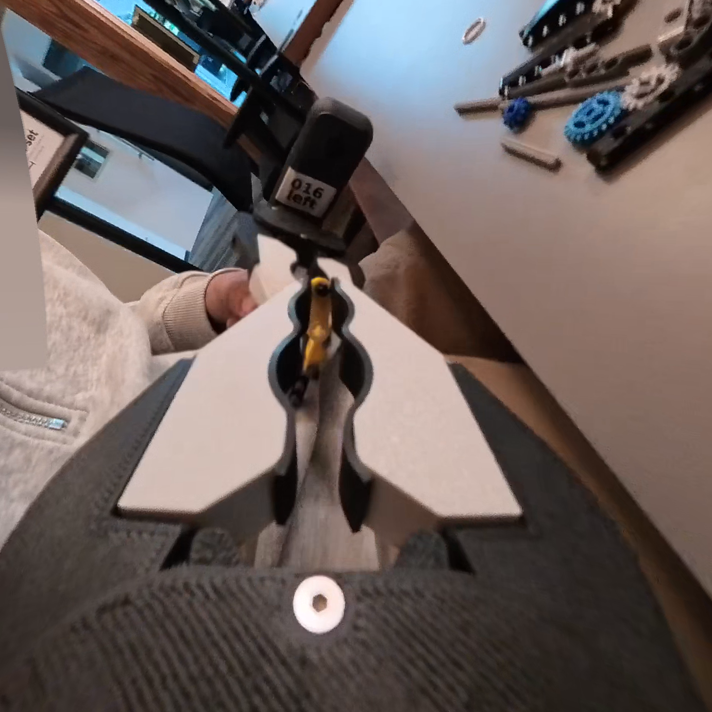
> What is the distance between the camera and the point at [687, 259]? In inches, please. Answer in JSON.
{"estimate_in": 5.2}
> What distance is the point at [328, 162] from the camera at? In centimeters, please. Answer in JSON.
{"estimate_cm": 27.6}
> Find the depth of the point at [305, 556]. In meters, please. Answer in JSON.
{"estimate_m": 0.195}
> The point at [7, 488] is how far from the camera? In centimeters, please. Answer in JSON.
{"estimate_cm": 15.8}
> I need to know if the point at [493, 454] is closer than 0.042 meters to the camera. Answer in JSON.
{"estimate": false}
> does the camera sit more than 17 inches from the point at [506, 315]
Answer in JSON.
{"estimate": false}
